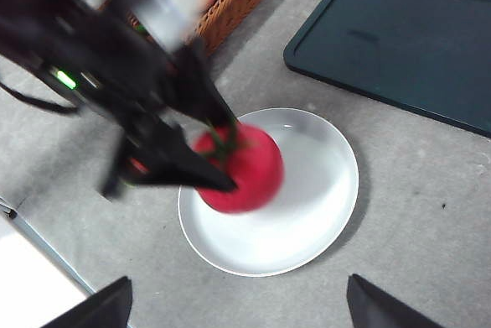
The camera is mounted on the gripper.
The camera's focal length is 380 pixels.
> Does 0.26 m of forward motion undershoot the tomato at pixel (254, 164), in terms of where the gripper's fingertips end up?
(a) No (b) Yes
a
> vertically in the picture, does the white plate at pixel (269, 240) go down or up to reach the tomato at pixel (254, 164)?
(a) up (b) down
a
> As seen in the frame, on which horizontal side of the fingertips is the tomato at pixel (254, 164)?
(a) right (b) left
a
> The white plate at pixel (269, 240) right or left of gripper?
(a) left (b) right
b
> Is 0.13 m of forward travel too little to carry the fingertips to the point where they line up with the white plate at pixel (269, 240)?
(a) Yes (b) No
a
